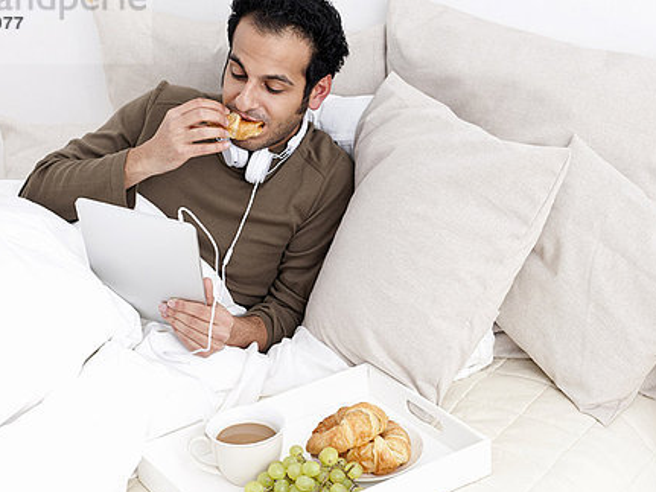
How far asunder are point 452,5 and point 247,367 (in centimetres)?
99

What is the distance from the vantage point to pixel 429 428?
1444 millimetres

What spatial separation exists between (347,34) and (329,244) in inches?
21.8

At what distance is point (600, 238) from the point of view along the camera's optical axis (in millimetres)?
1516

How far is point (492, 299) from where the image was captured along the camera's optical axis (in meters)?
1.54

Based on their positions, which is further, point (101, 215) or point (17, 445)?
point (101, 215)

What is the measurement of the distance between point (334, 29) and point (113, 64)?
0.80 m

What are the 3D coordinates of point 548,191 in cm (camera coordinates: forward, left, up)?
(150, -36, 9)

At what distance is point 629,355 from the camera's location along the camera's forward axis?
4.91ft

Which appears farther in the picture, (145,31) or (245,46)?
(145,31)

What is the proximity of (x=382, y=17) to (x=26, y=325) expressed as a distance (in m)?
1.24

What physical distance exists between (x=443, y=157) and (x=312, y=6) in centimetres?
42

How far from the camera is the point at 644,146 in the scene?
163 cm

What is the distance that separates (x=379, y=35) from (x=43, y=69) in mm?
1270

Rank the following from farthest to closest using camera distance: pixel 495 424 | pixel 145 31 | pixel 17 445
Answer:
pixel 145 31 → pixel 495 424 → pixel 17 445

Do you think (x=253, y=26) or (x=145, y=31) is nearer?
(x=253, y=26)

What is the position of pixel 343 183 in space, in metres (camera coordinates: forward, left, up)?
(1.83, -0.03, 0.12)

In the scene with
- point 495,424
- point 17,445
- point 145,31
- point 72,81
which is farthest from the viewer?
point 72,81

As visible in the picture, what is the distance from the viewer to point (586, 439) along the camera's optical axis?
1462 mm

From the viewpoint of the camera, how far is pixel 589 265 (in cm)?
152

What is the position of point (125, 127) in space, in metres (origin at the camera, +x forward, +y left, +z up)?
(1.98, 0.42, 0.25)

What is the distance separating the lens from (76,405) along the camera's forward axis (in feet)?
4.21

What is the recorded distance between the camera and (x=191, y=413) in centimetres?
144
